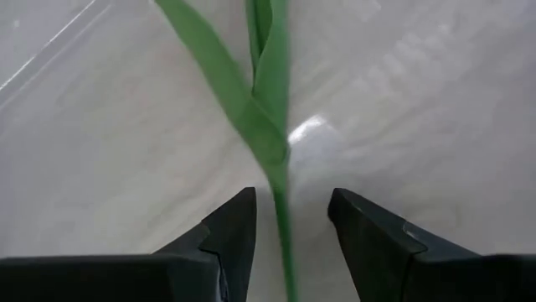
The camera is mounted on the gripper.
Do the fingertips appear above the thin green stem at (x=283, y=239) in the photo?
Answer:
Yes.
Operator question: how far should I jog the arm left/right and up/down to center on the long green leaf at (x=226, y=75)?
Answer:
That's 3.1 cm to the left and 4.6 cm up.
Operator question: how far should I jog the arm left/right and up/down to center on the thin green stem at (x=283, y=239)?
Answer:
That's 0.5 cm to the left and 1.8 cm down.
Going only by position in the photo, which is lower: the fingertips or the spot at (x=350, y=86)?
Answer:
In the photo, the fingertips appear lower than the spot at (x=350, y=86).
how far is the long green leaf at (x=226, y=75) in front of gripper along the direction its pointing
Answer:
3.4 cm or so.
